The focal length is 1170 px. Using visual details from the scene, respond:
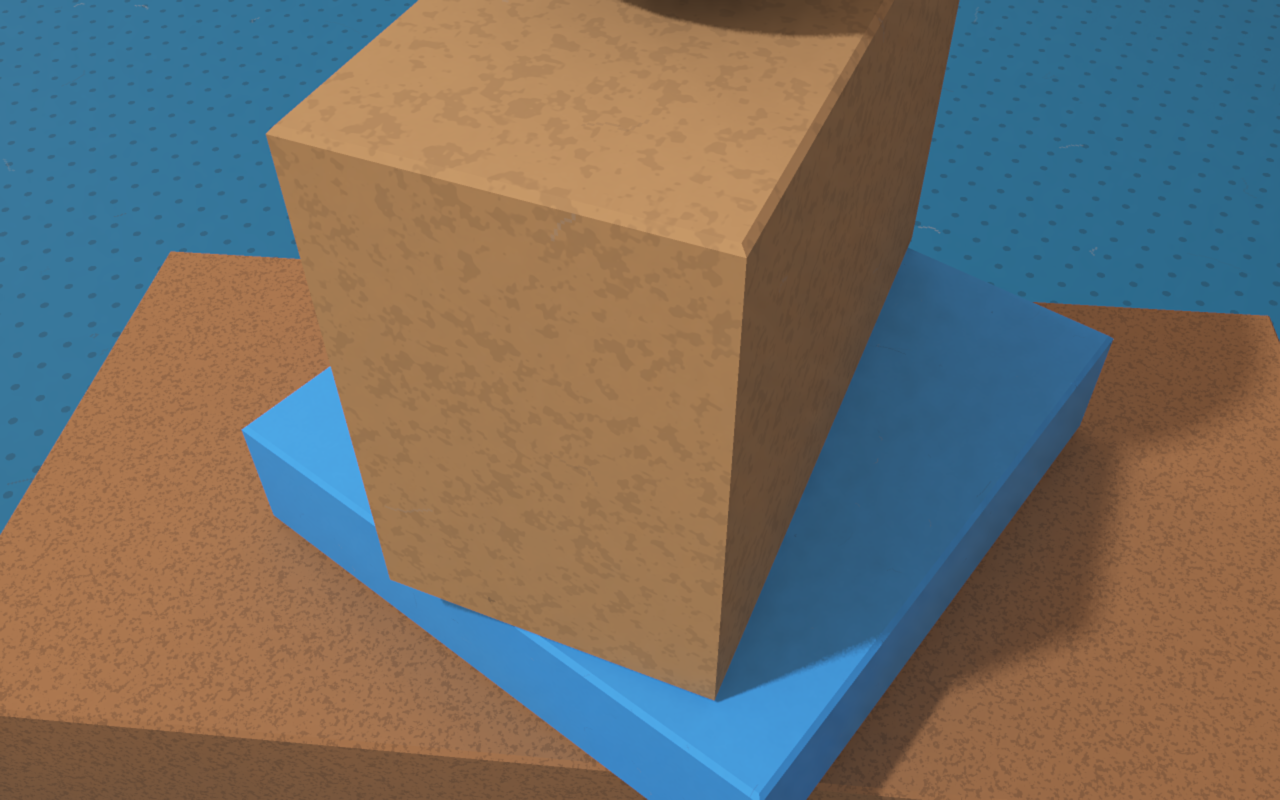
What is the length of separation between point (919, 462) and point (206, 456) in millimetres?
129

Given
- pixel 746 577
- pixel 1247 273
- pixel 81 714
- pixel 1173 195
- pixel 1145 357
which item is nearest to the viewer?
pixel 746 577

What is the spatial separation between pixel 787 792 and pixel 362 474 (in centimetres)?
7.0

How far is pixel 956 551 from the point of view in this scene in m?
0.175

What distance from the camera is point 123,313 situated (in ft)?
1.139

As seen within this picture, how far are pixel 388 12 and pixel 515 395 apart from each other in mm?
391

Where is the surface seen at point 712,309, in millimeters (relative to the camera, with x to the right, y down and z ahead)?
(7, -8, 106)

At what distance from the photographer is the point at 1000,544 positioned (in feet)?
0.661

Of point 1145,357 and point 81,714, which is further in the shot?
point 1145,357

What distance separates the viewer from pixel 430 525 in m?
0.152

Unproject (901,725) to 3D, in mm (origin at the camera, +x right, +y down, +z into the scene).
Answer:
(40, 50, 178)

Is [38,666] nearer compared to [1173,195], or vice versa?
[38,666]

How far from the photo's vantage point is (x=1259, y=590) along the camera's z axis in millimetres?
194

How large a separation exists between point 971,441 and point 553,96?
0.100 m

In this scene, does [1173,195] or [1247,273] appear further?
[1173,195]

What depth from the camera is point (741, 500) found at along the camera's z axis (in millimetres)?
130

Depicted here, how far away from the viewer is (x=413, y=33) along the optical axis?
12.6cm

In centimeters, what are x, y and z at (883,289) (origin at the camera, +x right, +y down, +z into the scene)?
(4.2, -1.9, 20.1)

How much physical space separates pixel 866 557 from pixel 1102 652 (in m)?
0.047

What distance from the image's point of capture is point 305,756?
0.181 meters

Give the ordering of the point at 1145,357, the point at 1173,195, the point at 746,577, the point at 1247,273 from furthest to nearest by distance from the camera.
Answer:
the point at 1173,195
the point at 1247,273
the point at 1145,357
the point at 746,577

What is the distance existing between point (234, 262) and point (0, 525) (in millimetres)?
101

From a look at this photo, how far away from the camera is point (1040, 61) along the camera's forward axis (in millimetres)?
442
